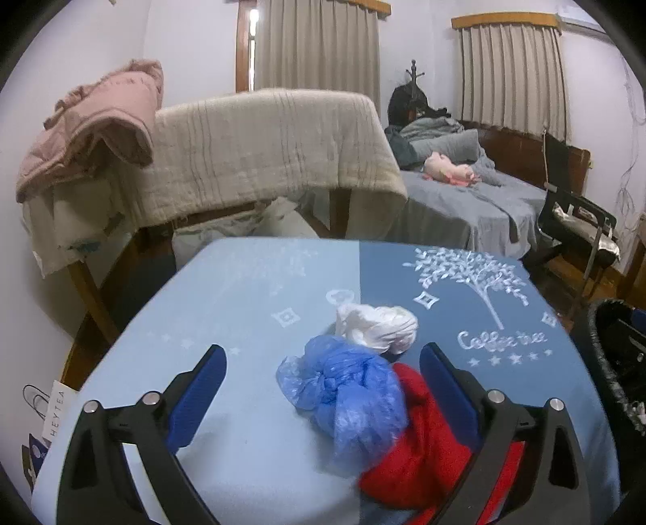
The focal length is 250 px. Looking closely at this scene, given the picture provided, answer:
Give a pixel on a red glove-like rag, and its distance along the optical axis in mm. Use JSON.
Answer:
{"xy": [428, 444], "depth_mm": 116}

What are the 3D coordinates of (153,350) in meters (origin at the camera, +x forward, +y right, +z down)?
(0.211, -0.182, 0.080)

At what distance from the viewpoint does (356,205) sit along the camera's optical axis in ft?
2.233

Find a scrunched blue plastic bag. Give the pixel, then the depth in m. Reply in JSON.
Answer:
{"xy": [347, 390], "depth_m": 0.147}

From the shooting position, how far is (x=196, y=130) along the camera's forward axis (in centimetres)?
42.8

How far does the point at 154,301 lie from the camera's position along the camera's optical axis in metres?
0.280

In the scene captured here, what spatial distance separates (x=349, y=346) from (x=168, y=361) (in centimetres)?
17.9

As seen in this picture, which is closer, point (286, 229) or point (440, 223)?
point (440, 223)

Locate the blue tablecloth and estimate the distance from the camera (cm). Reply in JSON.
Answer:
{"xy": [250, 307], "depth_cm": 27.3}

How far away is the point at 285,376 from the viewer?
0.641 ft

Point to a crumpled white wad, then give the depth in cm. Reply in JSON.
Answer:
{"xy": [378, 329], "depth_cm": 19.6}

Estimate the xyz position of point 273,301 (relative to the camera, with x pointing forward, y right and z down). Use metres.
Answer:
(0.282, -0.057, 0.030)

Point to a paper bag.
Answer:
(57, 412)

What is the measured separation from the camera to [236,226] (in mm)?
1763

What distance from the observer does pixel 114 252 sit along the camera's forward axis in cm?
111.2

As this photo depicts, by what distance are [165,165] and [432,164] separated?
119.2 centimetres

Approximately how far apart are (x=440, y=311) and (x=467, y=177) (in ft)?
3.581

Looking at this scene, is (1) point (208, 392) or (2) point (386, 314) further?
(2) point (386, 314)

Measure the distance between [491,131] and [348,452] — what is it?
312.8cm

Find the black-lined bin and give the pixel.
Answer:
[618,364]

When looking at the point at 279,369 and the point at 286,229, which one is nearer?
the point at 279,369

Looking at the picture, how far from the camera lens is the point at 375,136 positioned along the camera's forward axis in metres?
0.560

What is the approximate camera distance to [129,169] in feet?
1.287
